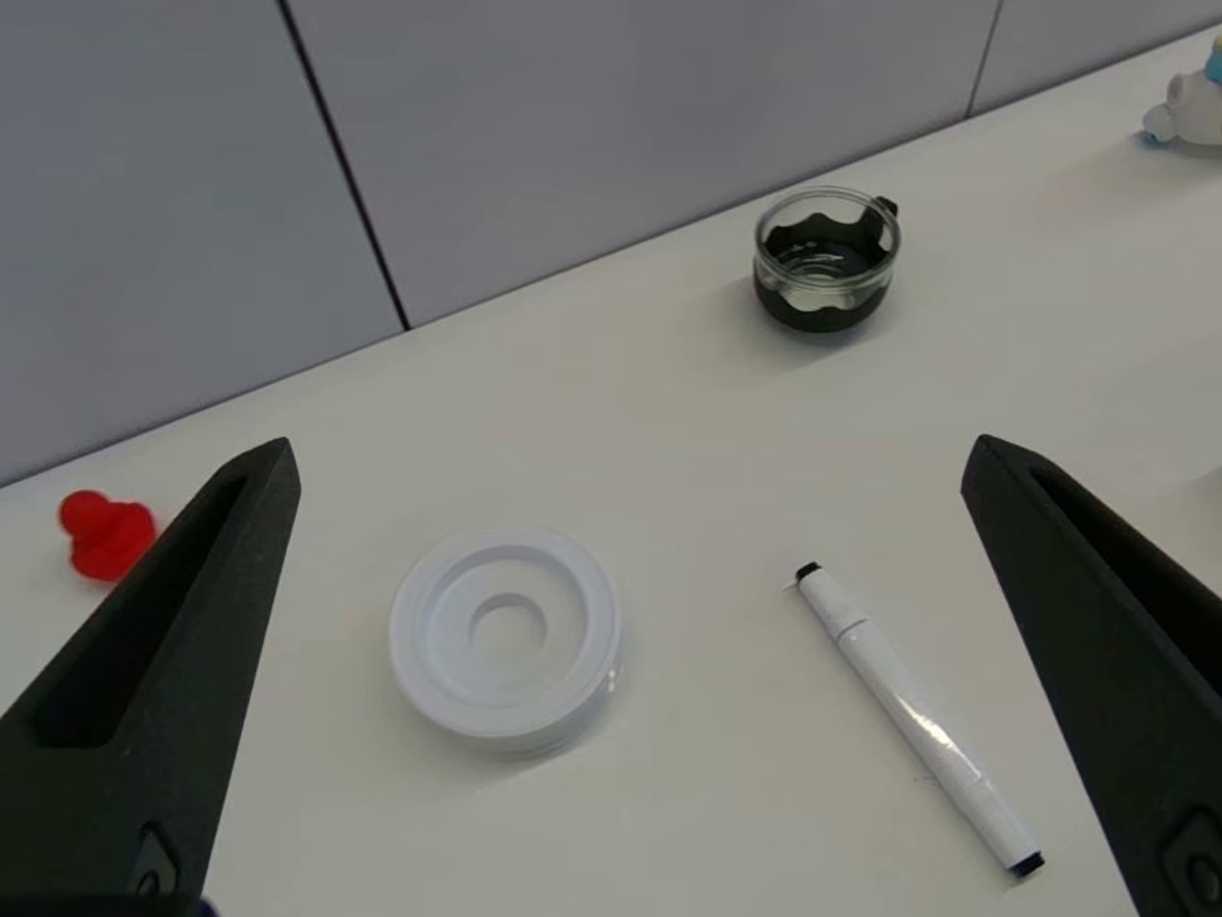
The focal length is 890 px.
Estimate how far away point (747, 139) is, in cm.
54.2
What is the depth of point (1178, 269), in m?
0.505
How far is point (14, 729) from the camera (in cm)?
7.3
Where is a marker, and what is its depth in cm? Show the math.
Location: (858, 639)
Opposite edges: (804, 566), (1031, 872)
Size in pixels = sqrt((1031 - 804)**2 + (872 - 566)**2) = 381 px
Physical size ~ 15.4 cm
Distance = focal length * physical size / size in pixels = 890 * 15.4 / 381 = 36.0 cm
